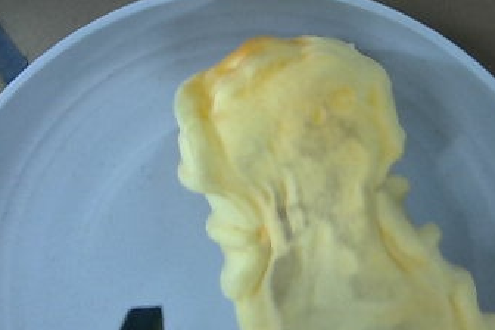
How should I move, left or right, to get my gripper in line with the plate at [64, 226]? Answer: The answer is left.
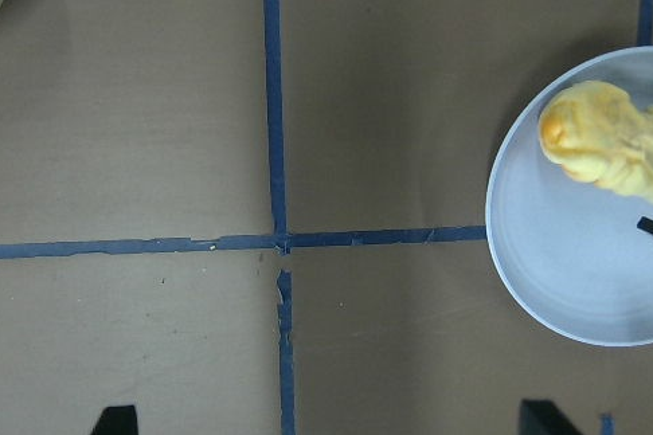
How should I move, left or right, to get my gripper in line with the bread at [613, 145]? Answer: The answer is right.
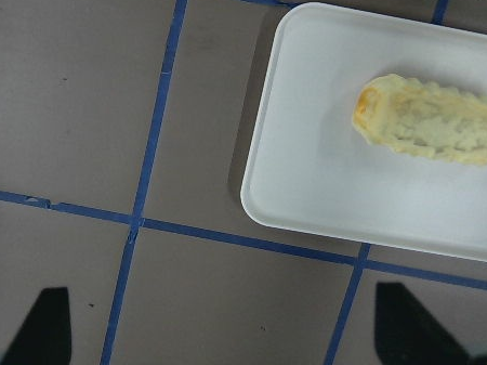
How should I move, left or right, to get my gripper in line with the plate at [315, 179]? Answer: The answer is right.
